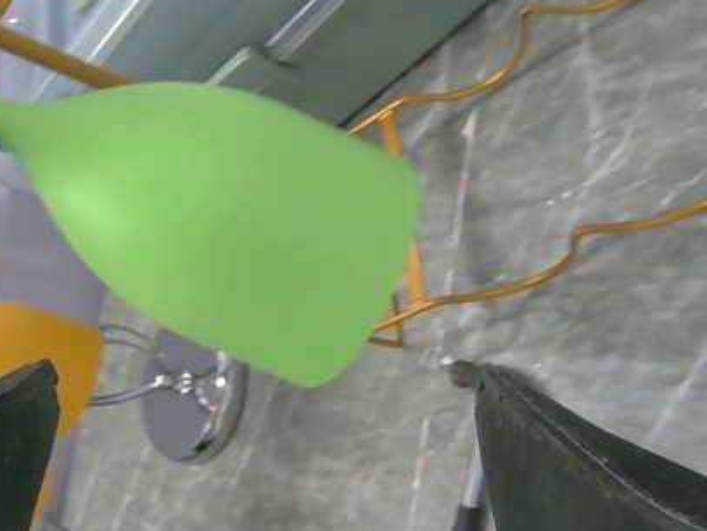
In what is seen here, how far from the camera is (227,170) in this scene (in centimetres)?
20.6

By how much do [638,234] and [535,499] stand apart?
35.0 centimetres

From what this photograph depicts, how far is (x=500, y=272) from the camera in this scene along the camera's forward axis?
0.493m

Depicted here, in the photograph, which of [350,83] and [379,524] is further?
[350,83]

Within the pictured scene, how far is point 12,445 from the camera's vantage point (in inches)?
4.75

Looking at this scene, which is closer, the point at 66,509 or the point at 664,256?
the point at 664,256

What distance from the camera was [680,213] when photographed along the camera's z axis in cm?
40.9

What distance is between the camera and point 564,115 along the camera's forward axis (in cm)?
48.5

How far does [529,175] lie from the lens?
1.619 feet

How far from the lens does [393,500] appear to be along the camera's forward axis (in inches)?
20.17

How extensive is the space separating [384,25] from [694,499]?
48.1 centimetres

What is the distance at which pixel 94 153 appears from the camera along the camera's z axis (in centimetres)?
20.3

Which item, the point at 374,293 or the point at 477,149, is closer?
the point at 374,293

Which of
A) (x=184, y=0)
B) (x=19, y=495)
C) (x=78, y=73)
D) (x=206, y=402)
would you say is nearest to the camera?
(x=19, y=495)

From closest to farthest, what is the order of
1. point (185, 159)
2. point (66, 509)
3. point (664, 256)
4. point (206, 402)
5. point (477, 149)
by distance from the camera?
point (185, 159), point (664, 256), point (477, 149), point (206, 402), point (66, 509)

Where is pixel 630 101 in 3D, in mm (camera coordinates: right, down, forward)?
(161, -96, 456)

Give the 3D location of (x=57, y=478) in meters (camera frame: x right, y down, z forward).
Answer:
(-0.355, 0.255, 0.865)

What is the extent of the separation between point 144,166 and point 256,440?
459 mm

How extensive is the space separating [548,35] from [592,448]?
17.83 inches

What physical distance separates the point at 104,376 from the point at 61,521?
0.179 meters

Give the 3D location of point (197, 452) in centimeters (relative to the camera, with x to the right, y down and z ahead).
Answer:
(-14.1, 16.8, 65.9)

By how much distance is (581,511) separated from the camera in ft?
0.315
